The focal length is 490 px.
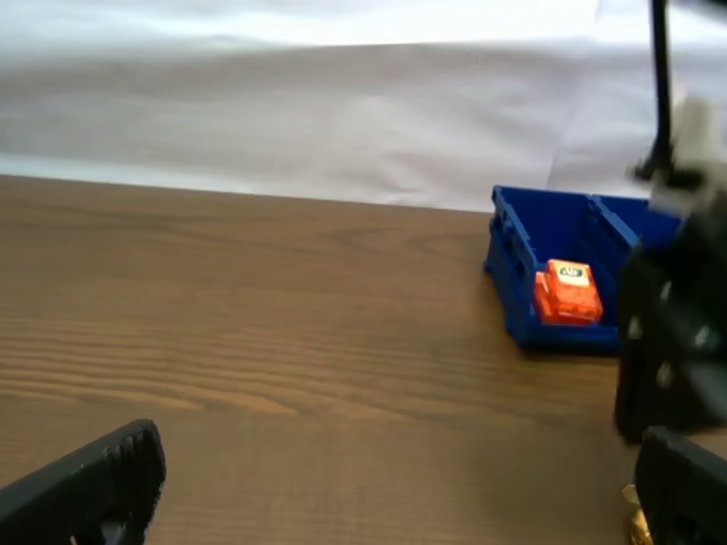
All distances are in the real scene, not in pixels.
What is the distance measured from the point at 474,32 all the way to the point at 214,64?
0.934 feet

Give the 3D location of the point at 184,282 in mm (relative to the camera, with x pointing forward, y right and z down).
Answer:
(448, -160, 9)

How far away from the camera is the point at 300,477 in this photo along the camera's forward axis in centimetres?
28.2

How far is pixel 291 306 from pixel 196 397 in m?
0.119

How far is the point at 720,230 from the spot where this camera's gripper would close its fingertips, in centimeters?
13.8

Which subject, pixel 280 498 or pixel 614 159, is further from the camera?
pixel 614 159

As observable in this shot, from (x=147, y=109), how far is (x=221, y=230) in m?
0.179

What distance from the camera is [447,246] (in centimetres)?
53.7

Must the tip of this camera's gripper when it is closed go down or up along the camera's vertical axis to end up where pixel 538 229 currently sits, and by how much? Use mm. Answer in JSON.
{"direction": "up", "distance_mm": 80}

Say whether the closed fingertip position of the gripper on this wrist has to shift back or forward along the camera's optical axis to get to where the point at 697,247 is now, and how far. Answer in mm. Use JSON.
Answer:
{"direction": "forward", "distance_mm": 66}

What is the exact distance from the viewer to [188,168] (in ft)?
2.012

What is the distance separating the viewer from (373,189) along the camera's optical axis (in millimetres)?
609

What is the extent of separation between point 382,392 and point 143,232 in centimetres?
32.6

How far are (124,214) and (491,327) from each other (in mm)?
412

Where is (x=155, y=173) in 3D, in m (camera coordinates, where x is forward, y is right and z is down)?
(0.620, -0.257, -0.123)

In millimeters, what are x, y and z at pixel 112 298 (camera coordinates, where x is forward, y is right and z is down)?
(419, -208, 22)

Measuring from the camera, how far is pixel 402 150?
581mm

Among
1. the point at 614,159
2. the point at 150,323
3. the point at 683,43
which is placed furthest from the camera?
the point at 614,159

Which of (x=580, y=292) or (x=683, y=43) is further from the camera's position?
(x=683, y=43)

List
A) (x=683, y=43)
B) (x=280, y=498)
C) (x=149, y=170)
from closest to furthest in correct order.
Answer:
(x=280, y=498), (x=683, y=43), (x=149, y=170)

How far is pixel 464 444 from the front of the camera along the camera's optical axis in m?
0.307

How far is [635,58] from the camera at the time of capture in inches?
20.24

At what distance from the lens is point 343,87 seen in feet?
1.801

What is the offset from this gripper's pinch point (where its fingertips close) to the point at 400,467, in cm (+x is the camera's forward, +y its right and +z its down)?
(19.5, 1.7, 8.0)

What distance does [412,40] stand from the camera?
1.710 feet

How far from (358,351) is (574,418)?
16.2 cm

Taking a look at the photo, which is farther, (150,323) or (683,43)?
(683,43)
